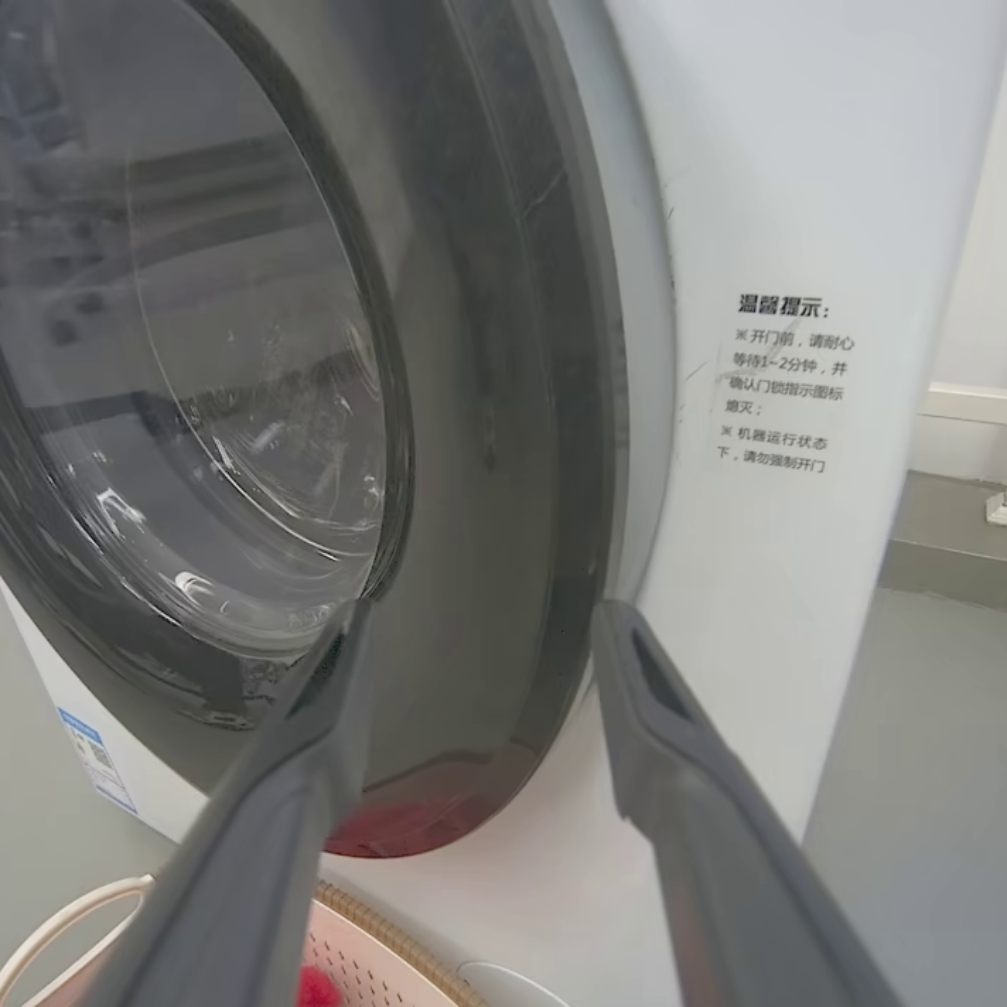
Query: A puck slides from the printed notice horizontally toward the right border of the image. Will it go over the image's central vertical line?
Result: No.
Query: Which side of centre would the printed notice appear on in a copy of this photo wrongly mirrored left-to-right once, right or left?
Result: Left.
